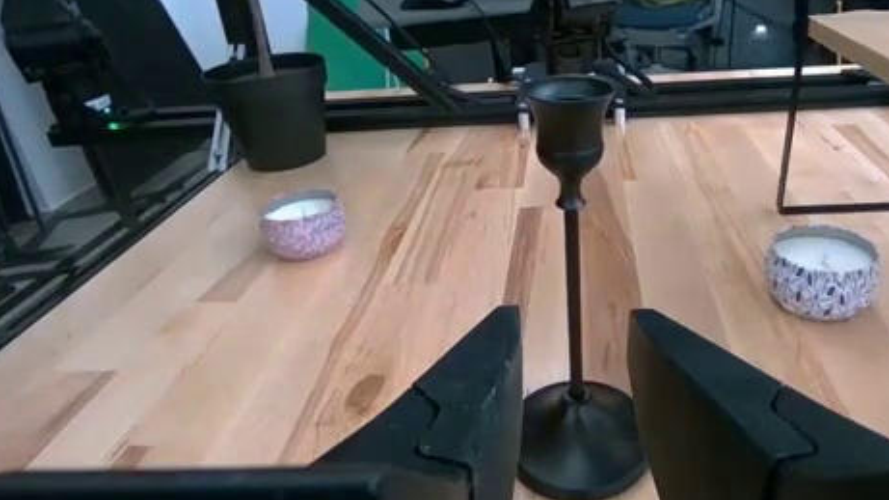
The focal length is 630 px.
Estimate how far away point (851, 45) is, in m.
0.348
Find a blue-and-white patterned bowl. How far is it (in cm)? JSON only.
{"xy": [820, 292], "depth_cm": 34.8}
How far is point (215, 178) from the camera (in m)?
0.642
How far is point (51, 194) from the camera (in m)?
2.870
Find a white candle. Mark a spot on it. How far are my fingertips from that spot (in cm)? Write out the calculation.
Where the fingertips would meet: pixel (588, 330), depth ≈ 10.9 cm
White candle: pixel (812, 251), depth ≈ 37.3 cm
Ahead = object depth - fingertip depth = 37.3 - 10.9 = 26.4 cm
Right of the fingertips ≈ 16.0 cm
Down from the fingertips ≈ -0.2 cm
Straight-line distance = sqrt(ahead^2 + right^2 + down^2) = sqrt(26.4^2 + 16.0^2 + (-0.2)^2) = 30.9 cm
